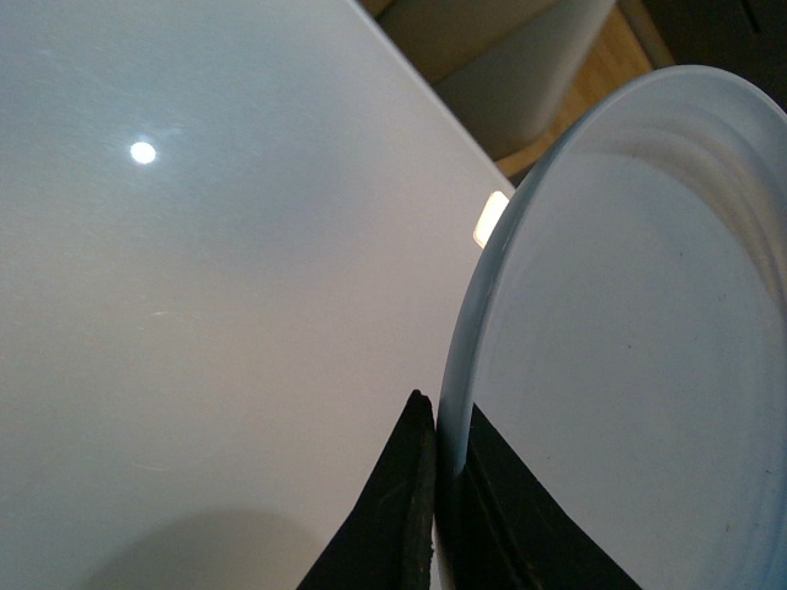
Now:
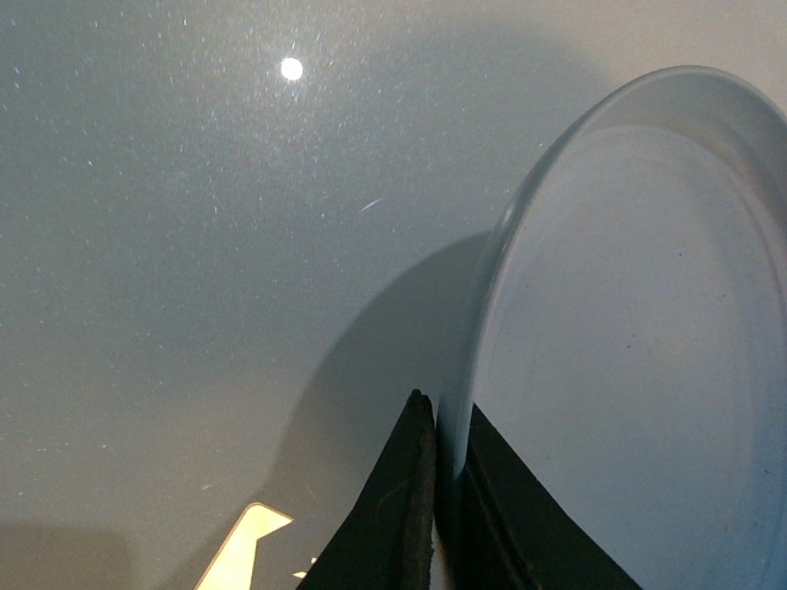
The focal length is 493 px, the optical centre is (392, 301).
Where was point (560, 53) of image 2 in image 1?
[133, 239]
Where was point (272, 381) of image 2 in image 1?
out of view
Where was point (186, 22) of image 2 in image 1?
out of view
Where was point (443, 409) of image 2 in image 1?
on the gripper
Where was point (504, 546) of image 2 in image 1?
on the gripper
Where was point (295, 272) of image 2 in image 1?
out of view
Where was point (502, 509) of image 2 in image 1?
on the gripper
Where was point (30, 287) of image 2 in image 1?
out of view
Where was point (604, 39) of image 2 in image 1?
[174, 227]
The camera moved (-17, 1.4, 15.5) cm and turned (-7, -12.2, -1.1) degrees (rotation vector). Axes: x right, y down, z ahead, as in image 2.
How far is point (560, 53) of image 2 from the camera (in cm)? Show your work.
Match in image 1: (133, 239)
Lens distortion: small
Without the rotation = (133, 239) rotated by (7, 12.2, 1.1) degrees = (253, 180)
Shift in x = 253 - 560 = -307 px
Pixels from centre = 253 - 392 = -139 px
Depth = (focal length · move right - pixels from centre · move ahead) / shift = (493 · (-17) - (-139) · 15.5) / (-307) = (-8381 - (-2154.5)) / (-307) = -6226.5 / (-307) = 20.3 cm
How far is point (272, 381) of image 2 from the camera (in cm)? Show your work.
Match in image 1: out of view, so can't triangulate
Estimated depth ≈ 14.4 cm
